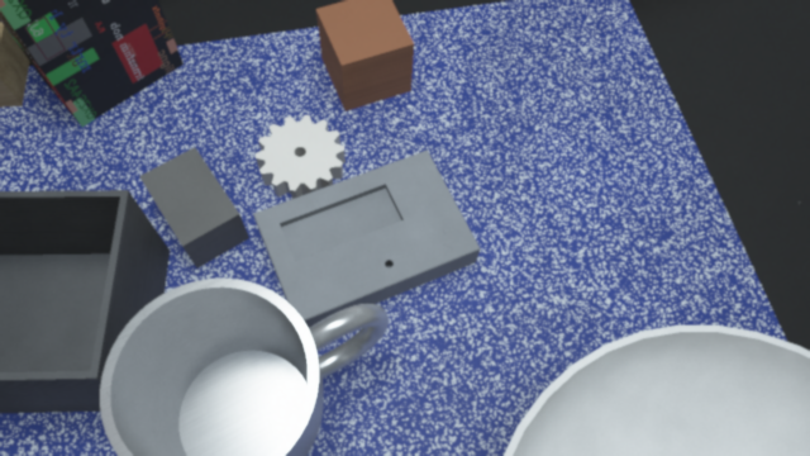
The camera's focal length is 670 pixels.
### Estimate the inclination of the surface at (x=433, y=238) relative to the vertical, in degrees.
90°

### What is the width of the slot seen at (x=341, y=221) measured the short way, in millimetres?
24 mm

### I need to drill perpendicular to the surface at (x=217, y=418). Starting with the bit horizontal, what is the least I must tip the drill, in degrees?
90°

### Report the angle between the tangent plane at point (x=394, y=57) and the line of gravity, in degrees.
1°

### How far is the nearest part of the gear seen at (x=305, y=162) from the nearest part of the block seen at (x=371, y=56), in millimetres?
19 mm

